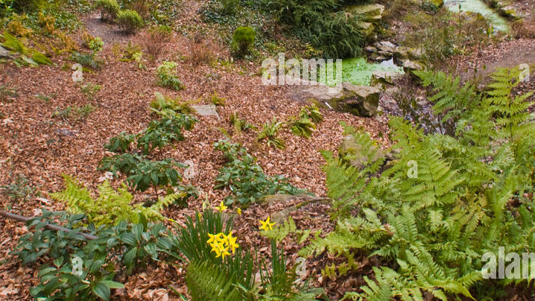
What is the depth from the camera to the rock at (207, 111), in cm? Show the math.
Edges: (191, 107), (217, 112)
True size across the line of sight ≈ 33.1 cm
Size in the image = √((217 − 191)² + (112 − 107)²) = 26 px
Focal length ≈ 510 px
Distance from the camera = focal length × true size ÷ size in the image = 510 × 33.1 ÷ 26 = 649.3 cm
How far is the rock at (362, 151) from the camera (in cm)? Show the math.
Edges: (347, 135), (383, 160)
True size across the line of sight ≈ 26.5 cm
Size in the image = √((383 − 347)² + (160 − 135)²) = 44 px
Distance from the camera = focal length × true size ÷ size in the image = 510 × 26.5 ÷ 44 = 307.2 cm
